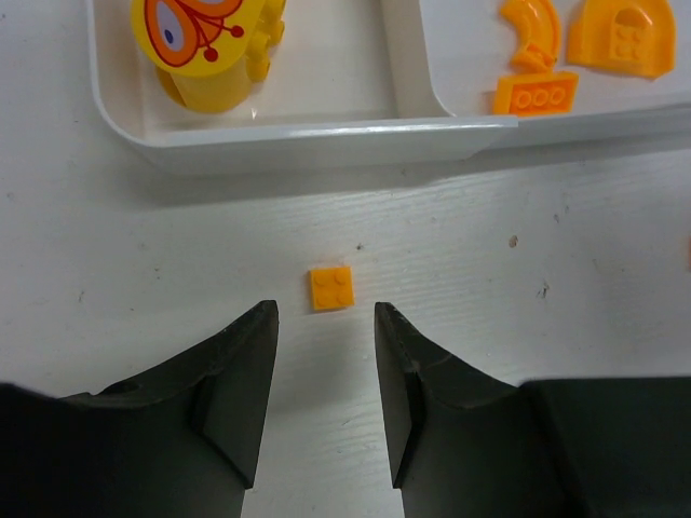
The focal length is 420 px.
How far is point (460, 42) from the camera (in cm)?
18.4
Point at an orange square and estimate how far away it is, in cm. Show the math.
Position in the image: (332, 283)
Endpoints: (330, 269), (334, 309)
Apparent size = √((334 - 330)² + (309 - 269)²) = 40 px
Actual size ≈ 1.6 cm
Depth = focal length × actual size / apparent size = 420 × 1.6 / 40 = 16.8 cm
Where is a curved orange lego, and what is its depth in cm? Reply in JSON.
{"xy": [533, 18], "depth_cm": 18.2}
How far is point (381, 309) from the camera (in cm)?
13.6
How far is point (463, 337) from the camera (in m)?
0.184
